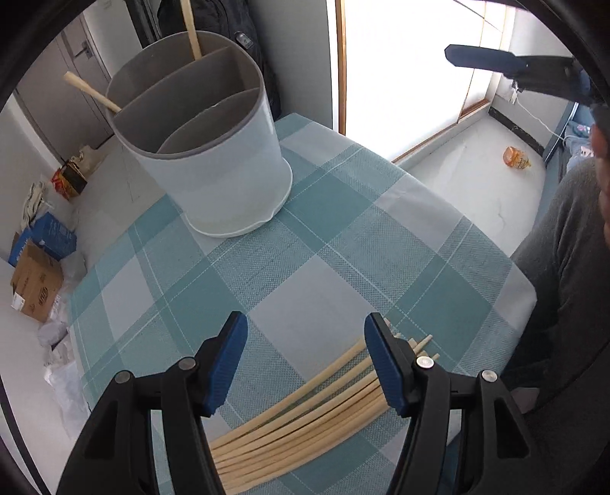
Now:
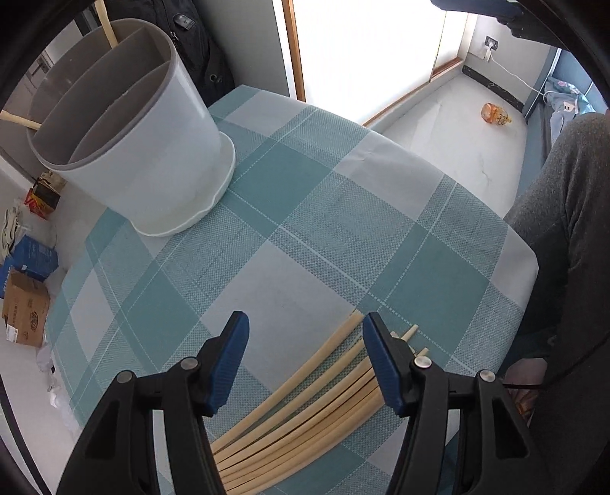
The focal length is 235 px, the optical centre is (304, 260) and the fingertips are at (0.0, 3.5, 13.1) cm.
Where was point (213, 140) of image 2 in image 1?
[278, 163]
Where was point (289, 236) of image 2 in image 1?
[334, 253]
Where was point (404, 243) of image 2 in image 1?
[426, 269]
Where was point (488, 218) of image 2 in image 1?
[496, 255]
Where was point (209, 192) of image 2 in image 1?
[269, 207]
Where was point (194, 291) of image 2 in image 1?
[244, 289]
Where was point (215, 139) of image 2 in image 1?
[279, 163]
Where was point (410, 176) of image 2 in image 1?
[435, 216]
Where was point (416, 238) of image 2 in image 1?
[436, 266]
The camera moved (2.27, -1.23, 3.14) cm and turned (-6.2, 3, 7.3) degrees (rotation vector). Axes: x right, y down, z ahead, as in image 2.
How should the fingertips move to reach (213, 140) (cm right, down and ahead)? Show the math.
In image 1: (278, 163)
Lens distortion: too large to triangulate
Depth by eye ~ 14.9 cm
Right of the camera ~ -6.7 cm
Down from the camera ~ -8.9 cm
From the fingertips = (right, down, depth) - fingertips = (-6.7, -8.9, 14.9) - (0.0, 3.5, 13.1) = (-6.7, -12.4, 1.8) cm
Between the fingers? no
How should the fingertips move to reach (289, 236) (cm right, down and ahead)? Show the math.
In image 1: (334, 253)
Lens distortion: small
Without the rotation = (334, 253) rotated by (6.2, -3, -7.3) degrees = (319, 225)
Shift in x = 319 - 289 = 30 px
Pixels from centre = 319 - 304 = 15 px
Depth = (focal length * move right - pixels from centre * move ahead) / shift = (235 * 2.27 - 15 * 3.14) / 30 = (533.45 - 47.1) / 30 = 486.35 / 30 = 16.2 cm
Right of the camera = (x - centre x) * depth / focal length = (289 - 304) * 16.2 / 235 = -1.0 cm
Down from the camera = (y - centre y) * depth / focal length = (236 - 260) * 16.2 / 235 = -1.7 cm
From the fingertips = (right, down, depth) - fingertips = (-1.0, -1.7, 16.2) - (0.0, 3.5, 13.1) = (-1.0, -5.2, 3.1) cm
Between the fingers? no
